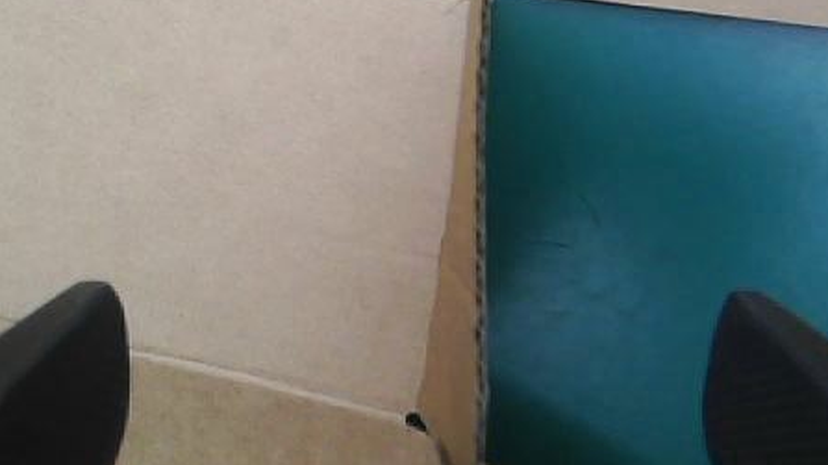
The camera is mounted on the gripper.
Input: what's the forward distance to the smooth teal-green cover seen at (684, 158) from the fingertips along the approach axis
Report lengths in centimetres. Use a full sentence.
Output: The forward offset of the smooth teal-green cover from the gripper's fingertips along the approach axis is 9.4 cm.
Input: Which way to the smooth teal-green cover from the tool tip, left or right? Use a full sentence.
Output: Relative to my fingers, the smooth teal-green cover is on my right.
